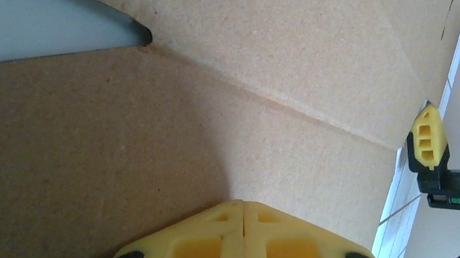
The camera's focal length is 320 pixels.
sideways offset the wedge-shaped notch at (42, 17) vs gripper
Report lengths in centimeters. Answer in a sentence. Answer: The TCP must translate sideways to align with the wedge-shaped notch at (42, 17), by 3.3 cm to the left.
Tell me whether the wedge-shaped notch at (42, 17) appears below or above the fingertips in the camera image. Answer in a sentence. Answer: The wedge-shaped notch at (42, 17) appears above the fingertips in the camera image.
